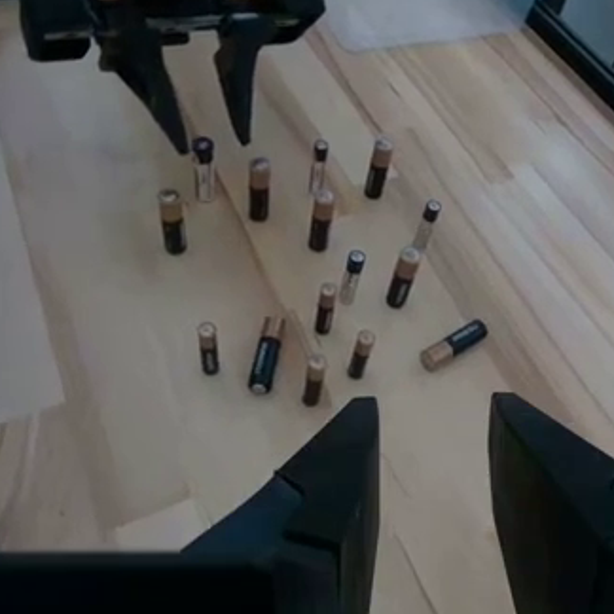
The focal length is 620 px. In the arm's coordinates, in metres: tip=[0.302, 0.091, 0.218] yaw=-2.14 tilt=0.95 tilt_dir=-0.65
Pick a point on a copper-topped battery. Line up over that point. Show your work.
Copper-topped battery: at (258, 167)
Going straight down, the gripper lands at: (331, 610)
Offset right in the image: about -0.060 m
Offset up in the image: about 0.255 m
Image right, in the arm's axes = (cos(yaw), sin(yaw)) = (cos(-2.14), sin(-2.14)) = (-0.539, -0.842)
Image up, in the arm's axes = (-sin(yaw), cos(yaw)) = (0.842, -0.539)
Move = offset right * image right + offset up * image up = -0.060 * (-0.539, -0.842) + 0.255 * (0.842, -0.539) = (0.247, -0.087) m
Goal = tip + move = (0.302, 0.091) + (0.247, -0.087) = (0.549, 0.004) m
Distance to move = sqrt(0.247^2 + (-0.087)^2) = 0.262 m
Lined up before moving (within 0.02 m)? 0.262 >= 0.02, so no
